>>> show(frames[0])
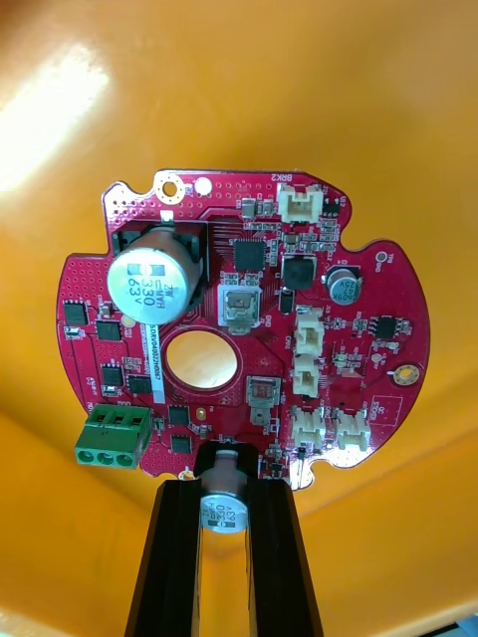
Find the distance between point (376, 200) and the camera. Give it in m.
about 0.141 metres
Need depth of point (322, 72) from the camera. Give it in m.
about 0.120 metres
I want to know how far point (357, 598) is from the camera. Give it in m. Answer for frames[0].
about 0.192 metres
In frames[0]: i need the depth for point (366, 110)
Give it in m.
about 0.126 metres
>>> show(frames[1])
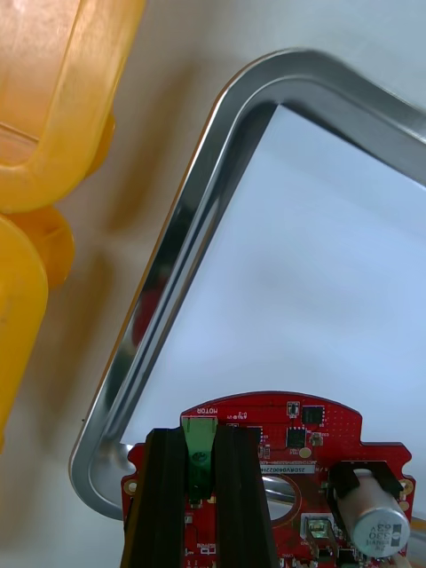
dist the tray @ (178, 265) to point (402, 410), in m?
about 0.188 metres
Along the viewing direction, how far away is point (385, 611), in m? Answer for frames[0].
about 0.182 metres
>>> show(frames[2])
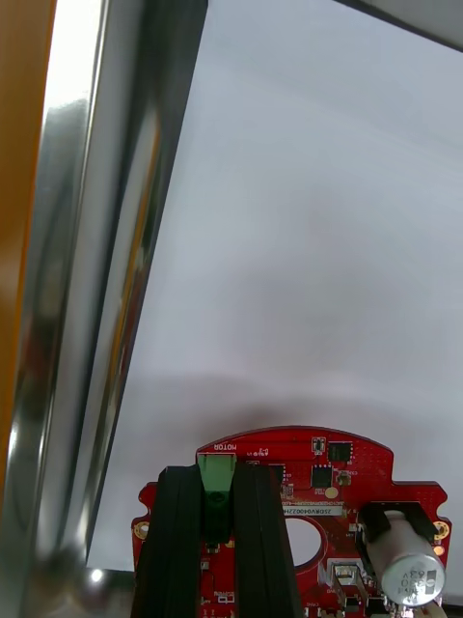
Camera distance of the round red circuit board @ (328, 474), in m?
about 0.118 metres
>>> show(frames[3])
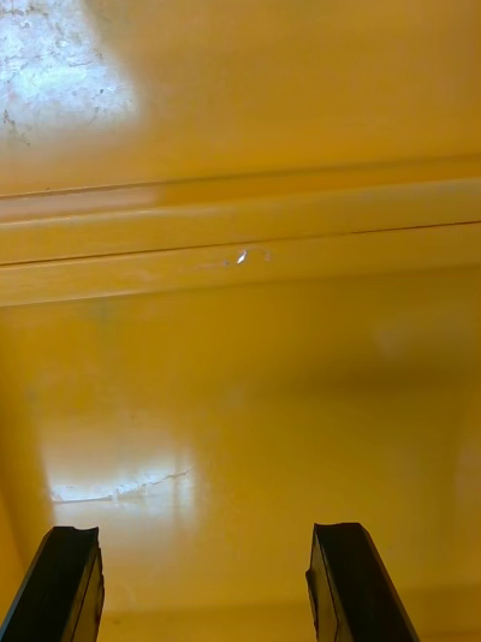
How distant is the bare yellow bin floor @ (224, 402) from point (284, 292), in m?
about 0.068 metres
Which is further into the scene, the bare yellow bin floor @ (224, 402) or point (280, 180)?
the bare yellow bin floor @ (224, 402)
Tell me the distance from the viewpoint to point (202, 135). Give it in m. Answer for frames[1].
about 0.142 metres
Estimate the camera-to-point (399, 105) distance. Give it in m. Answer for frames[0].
about 0.126 metres
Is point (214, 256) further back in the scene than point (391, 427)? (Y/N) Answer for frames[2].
N
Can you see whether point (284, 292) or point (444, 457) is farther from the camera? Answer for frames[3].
point (444, 457)
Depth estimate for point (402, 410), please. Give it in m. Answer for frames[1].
about 0.233 metres
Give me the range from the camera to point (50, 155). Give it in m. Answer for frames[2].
about 0.082 metres
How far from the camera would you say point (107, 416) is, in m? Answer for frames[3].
about 0.256 metres
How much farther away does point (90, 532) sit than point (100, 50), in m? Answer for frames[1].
about 0.144 metres
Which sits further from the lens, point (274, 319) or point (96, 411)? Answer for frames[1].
point (274, 319)
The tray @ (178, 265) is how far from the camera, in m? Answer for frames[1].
about 0.164 metres
